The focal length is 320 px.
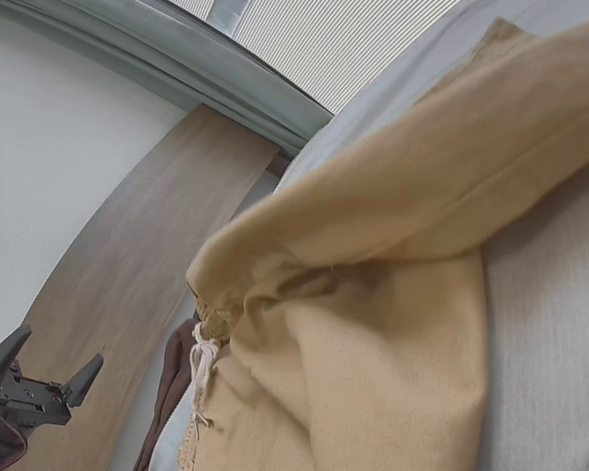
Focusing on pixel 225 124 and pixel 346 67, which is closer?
pixel 346 67

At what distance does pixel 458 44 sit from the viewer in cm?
35.9

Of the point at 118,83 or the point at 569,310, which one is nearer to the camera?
the point at 569,310

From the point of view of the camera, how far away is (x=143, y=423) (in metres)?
0.781

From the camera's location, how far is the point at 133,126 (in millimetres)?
1287

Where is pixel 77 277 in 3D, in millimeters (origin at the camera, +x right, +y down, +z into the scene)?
(-652, 87, 889)

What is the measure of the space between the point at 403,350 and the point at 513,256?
0.052 m

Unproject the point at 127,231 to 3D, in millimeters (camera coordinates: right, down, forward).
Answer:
(-535, -33, 1016)

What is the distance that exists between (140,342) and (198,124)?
868mm

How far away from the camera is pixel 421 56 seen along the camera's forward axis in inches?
19.15

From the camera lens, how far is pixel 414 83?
403mm

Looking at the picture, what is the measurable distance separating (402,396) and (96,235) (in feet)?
3.626

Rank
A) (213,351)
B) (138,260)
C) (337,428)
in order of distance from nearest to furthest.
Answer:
1. (337,428)
2. (213,351)
3. (138,260)

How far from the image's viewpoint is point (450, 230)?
0.103 m

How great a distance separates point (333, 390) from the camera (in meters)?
0.098

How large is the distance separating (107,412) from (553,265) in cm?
100.4

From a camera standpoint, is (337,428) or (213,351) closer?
(337,428)

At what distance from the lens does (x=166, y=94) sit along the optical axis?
4.563 ft

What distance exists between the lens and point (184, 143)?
1.255m

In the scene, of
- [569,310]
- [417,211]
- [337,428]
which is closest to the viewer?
[569,310]

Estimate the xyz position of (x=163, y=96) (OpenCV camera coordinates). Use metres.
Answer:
(-0.582, -0.622, 1.406)

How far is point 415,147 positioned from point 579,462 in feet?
0.322

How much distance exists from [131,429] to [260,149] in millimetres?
1118
